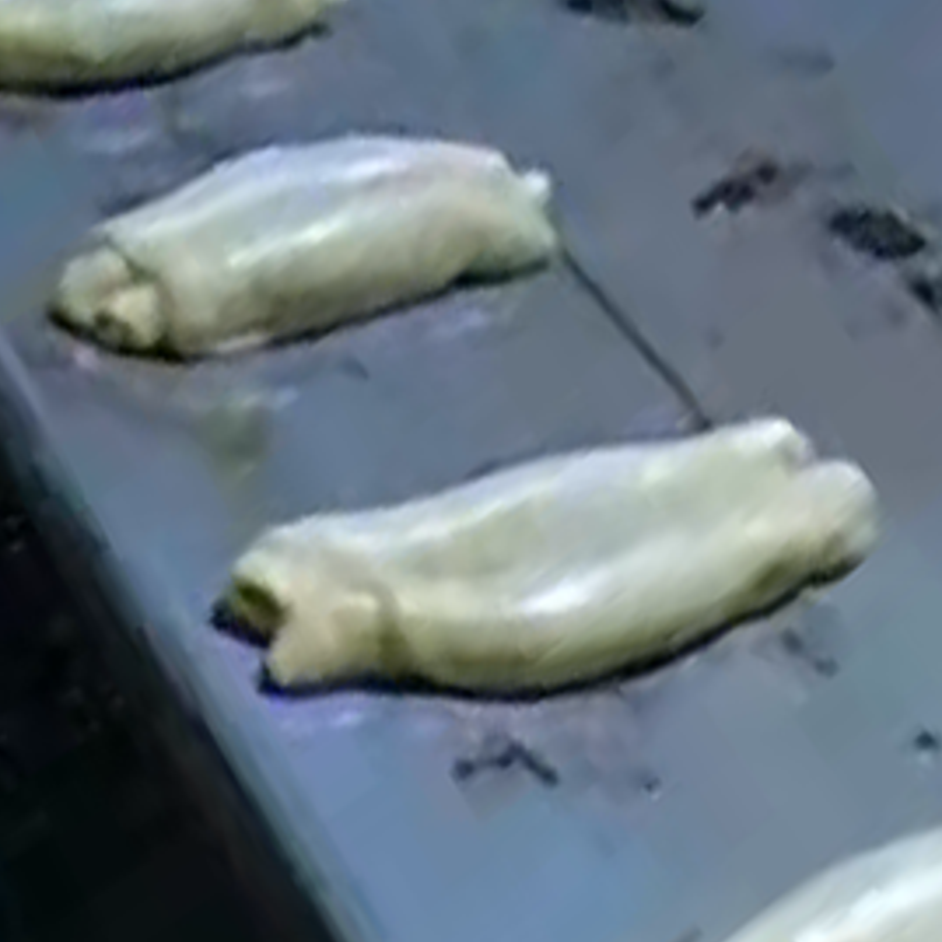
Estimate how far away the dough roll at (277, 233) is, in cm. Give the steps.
Opposite edges: (54, 308), (549, 178)
Real size ≈ 10.6 cm
Size in the image = √((549 − 54)² + (308 − 178)²) = 512 px
Focal length ≈ 2460 px
Depth = focal length × real size ÷ size in the image = 2460 × 10.6 ÷ 512 = 50.9 cm
